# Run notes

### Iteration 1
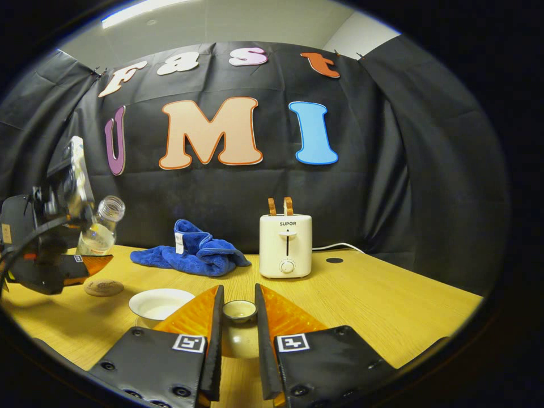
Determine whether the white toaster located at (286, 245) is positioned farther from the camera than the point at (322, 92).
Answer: No.

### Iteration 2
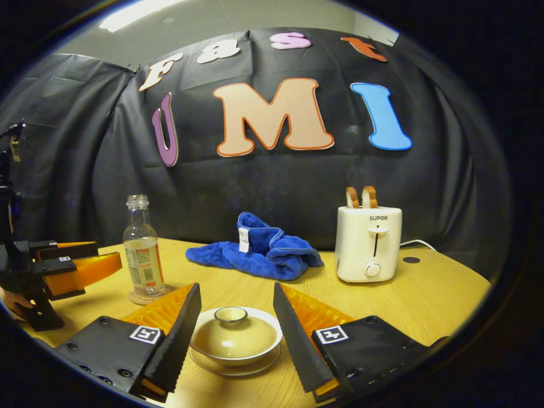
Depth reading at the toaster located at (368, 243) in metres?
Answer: 0.299 m.
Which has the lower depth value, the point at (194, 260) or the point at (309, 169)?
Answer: The point at (194, 260).
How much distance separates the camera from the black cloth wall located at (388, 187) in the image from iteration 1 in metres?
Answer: 0.637 m.
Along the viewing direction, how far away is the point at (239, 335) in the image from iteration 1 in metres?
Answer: 0.084 m.
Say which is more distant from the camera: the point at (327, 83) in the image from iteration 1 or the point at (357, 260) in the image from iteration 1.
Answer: The point at (327, 83) in the image from iteration 1.
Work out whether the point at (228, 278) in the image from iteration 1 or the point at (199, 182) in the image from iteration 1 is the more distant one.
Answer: The point at (199, 182) in the image from iteration 1.
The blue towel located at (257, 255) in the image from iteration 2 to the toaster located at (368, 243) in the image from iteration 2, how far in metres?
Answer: 0.262 m.
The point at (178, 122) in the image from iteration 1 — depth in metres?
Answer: 0.581 m.
